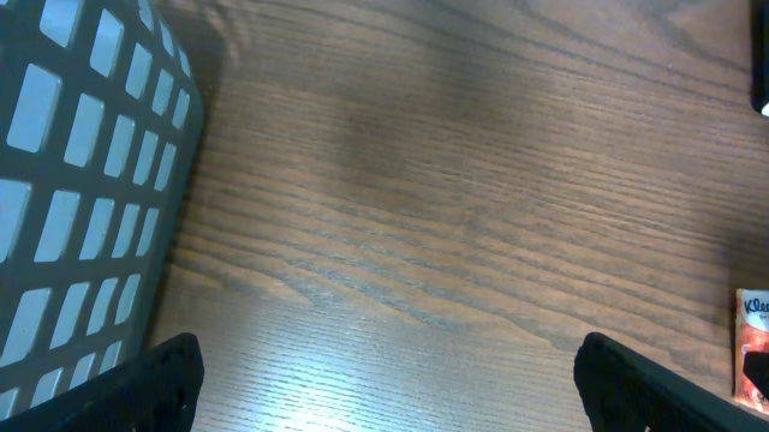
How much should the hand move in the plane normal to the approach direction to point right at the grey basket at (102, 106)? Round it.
0.11 m left and 0.05 m up

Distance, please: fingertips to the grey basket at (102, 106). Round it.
0.14 m

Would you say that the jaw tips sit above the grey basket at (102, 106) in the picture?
no

